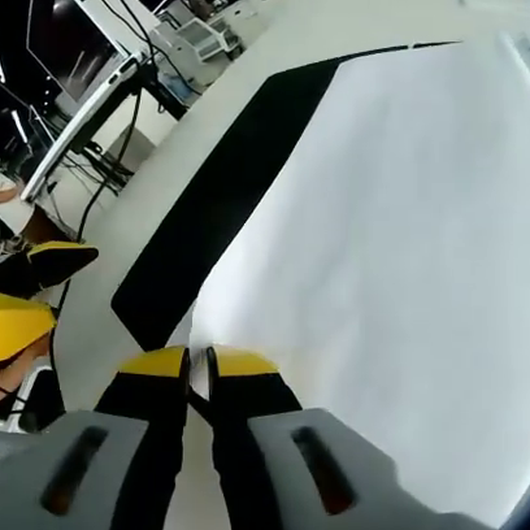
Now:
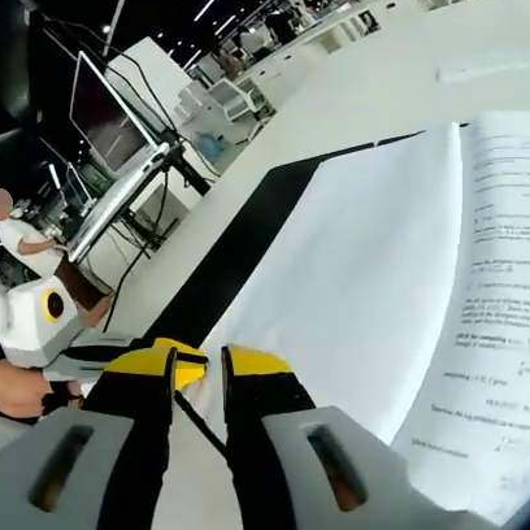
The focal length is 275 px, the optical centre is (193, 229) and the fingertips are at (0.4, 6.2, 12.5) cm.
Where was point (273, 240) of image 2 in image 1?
[290, 154]
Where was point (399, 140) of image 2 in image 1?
[439, 45]
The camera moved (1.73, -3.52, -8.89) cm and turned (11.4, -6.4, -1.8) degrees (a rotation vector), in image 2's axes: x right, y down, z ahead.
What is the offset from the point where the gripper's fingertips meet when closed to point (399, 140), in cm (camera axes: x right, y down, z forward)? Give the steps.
Same point in image 1: (439, 45)
Lens distortion: too large to triangulate
Depth ≈ 20.8 cm
Right of the camera ≈ 20.8 cm
Down from the camera ≈ -8.9 cm
From the fingertips = (right, down, depth) − fingertips = (20.8, -8.9, 20.8) − (0.4, 6.2, 12.5) = (20.4, -15.1, 8.3) cm
Would closing now pinch that exact spot? no
